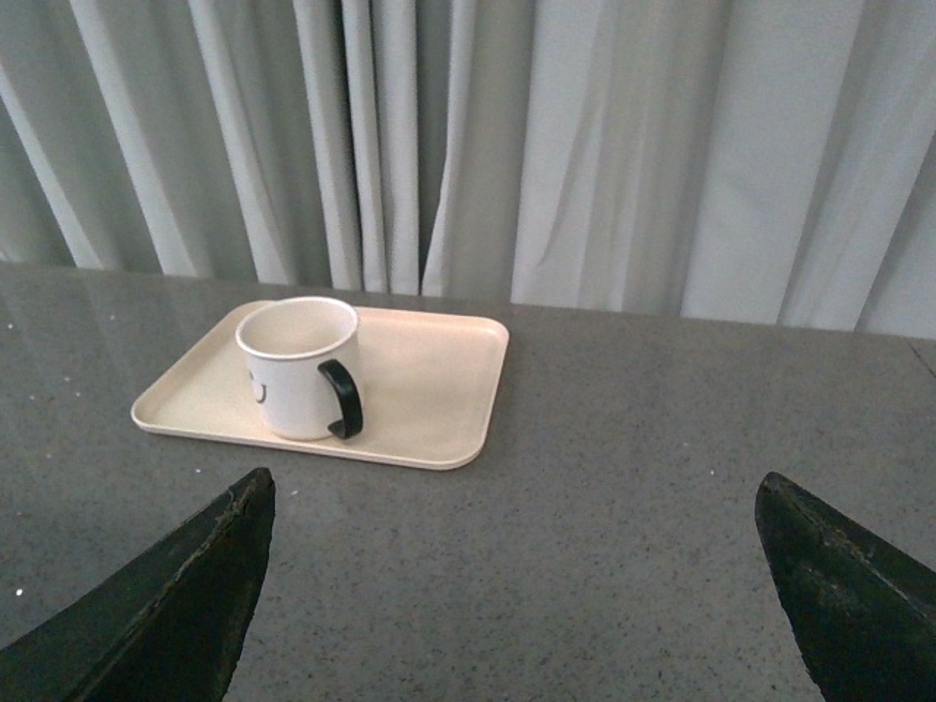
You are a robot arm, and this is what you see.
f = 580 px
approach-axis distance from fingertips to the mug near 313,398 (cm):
29.7
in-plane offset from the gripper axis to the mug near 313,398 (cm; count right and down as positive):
[-12.8, 18.2]
